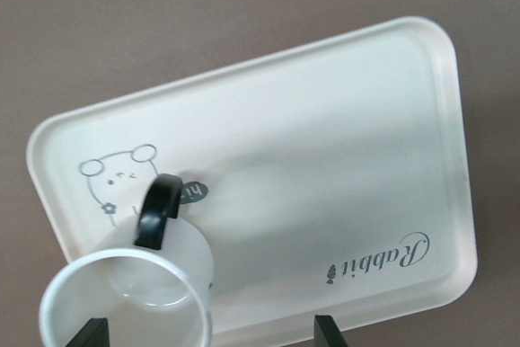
Does a leftward translation of the gripper move it toward the thin black handle?
Answer: yes
In the camera image, which side of the cup is the gripper on: left or right?
Answer: right
Considering only the image's vertical axis, to reach the cup, which way does the thin black handle need to move?
Answer: down
